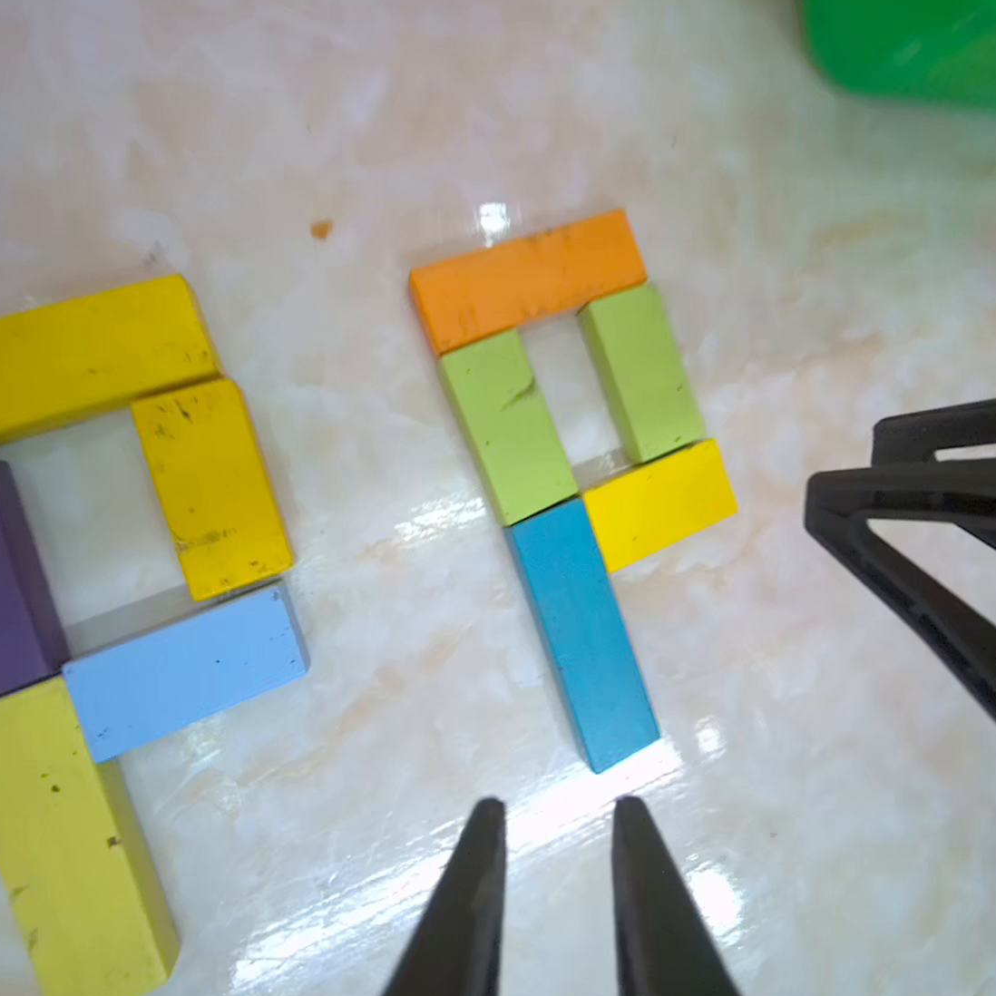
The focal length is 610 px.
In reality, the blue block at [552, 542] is 3 cm wide.
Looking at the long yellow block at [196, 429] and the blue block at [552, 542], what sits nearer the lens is the long yellow block.
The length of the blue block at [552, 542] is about 9 cm.
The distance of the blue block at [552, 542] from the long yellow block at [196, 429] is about 12 cm.
